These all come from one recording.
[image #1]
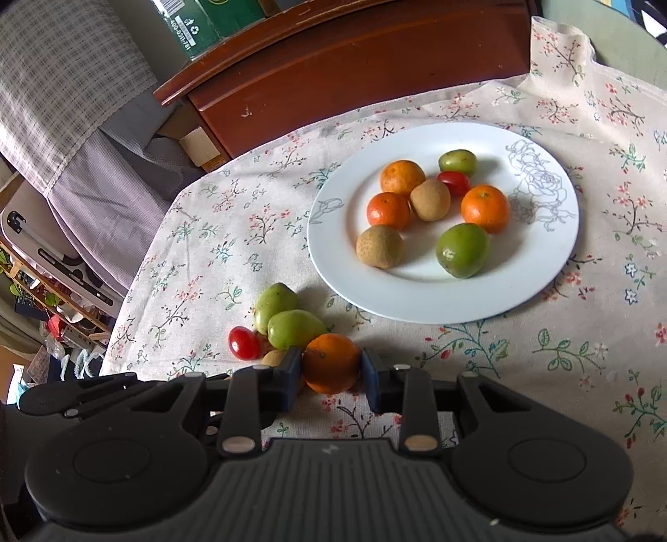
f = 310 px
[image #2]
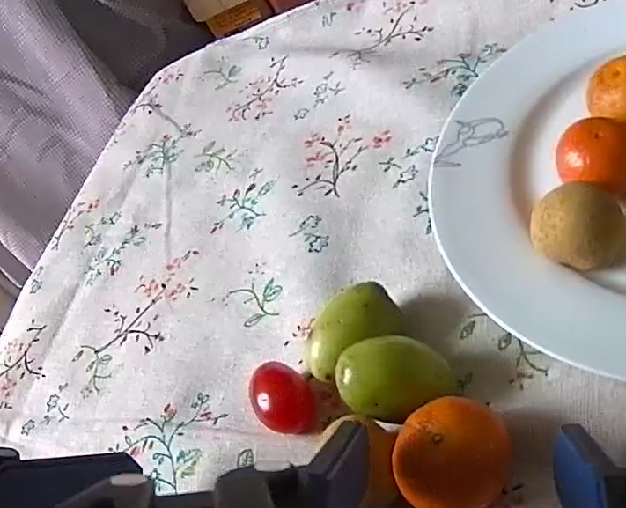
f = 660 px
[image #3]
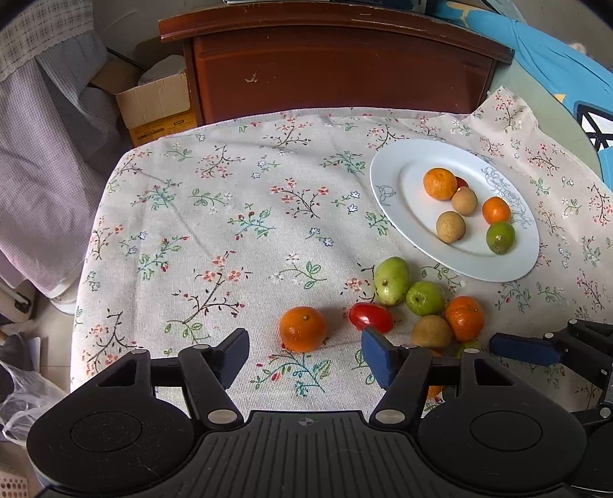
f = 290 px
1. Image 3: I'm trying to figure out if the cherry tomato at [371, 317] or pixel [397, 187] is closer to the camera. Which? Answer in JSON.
{"value": "cherry tomato at [371, 317]"}
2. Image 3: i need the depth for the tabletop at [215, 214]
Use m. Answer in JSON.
{"value_m": 0.249}
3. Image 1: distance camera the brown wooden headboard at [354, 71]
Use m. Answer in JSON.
{"value_m": 0.293}
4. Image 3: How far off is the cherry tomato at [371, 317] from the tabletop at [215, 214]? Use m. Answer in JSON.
{"value_m": 0.163}
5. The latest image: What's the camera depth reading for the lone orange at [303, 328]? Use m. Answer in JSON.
{"value_m": 0.169}
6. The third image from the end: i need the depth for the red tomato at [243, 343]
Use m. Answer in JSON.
{"value_m": 0.202}
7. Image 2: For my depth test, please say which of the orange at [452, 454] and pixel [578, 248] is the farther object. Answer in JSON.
{"value": "pixel [578, 248]"}
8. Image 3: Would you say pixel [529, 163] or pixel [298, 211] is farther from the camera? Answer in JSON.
{"value": "pixel [529, 163]"}
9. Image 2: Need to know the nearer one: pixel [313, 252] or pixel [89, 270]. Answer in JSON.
{"value": "pixel [313, 252]"}
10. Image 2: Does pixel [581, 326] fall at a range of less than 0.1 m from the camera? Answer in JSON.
{"value": false}
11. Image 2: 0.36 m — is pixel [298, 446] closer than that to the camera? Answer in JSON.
{"value": true}
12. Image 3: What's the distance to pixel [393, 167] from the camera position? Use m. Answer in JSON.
{"value_m": 0.280}
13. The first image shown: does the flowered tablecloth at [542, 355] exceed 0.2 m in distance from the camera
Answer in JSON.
{"value": false}
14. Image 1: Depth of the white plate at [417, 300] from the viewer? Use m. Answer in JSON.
{"value_m": 0.172}
